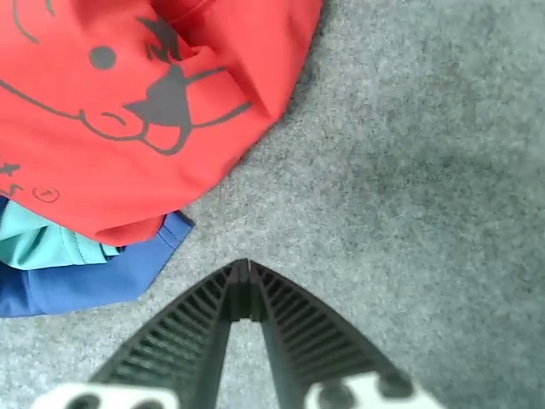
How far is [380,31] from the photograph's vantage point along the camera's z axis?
0.216 metres

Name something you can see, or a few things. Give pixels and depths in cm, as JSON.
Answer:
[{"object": "teal shirt", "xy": [39, 244], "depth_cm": 21.9}, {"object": "red shirt", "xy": [128, 111], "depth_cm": 16.2}, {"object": "blue shirt", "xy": [93, 276], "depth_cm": 23.1}]

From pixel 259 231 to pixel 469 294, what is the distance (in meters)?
0.120

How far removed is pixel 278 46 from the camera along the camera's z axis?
0.177 m

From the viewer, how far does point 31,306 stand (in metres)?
0.223

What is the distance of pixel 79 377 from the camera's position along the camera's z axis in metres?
0.243

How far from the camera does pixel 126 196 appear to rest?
191mm

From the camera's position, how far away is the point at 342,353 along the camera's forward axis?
0.276ft

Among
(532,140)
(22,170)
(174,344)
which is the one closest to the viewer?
(174,344)

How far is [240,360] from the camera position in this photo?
0.225m

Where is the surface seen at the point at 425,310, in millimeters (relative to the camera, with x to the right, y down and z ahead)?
(85, 58, 212)

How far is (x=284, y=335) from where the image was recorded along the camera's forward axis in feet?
0.298

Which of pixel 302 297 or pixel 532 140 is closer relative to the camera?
pixel 302 297

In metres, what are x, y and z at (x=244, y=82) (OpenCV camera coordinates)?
(-0.012, -0.056, 0.174)

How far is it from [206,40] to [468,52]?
14.1cm

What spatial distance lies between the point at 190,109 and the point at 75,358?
18.4cm

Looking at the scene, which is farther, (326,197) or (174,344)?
(326,197)

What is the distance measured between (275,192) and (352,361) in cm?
15.0
